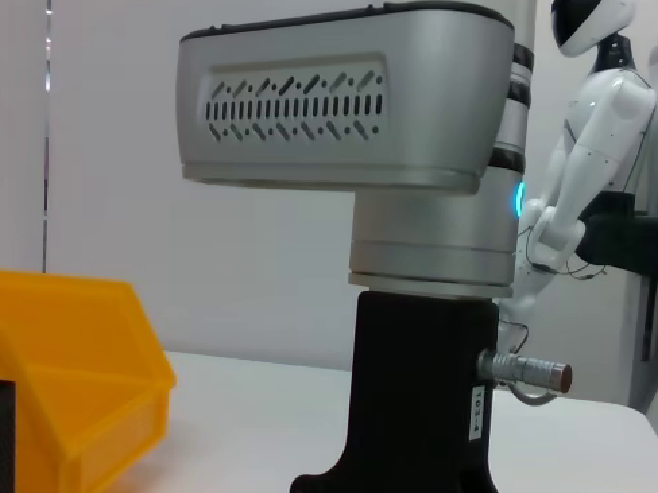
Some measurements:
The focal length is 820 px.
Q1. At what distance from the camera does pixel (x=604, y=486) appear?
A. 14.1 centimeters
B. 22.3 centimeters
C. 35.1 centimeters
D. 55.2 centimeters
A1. D.

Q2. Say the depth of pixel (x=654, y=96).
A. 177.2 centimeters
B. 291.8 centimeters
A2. A.

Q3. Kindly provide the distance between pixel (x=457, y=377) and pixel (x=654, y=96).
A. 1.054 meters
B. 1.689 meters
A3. B.

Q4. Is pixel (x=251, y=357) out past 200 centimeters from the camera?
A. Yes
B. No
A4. B.

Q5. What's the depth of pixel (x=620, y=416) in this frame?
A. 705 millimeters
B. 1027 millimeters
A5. A.

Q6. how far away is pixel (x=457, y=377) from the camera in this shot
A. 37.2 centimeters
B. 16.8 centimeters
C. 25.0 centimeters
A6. C.

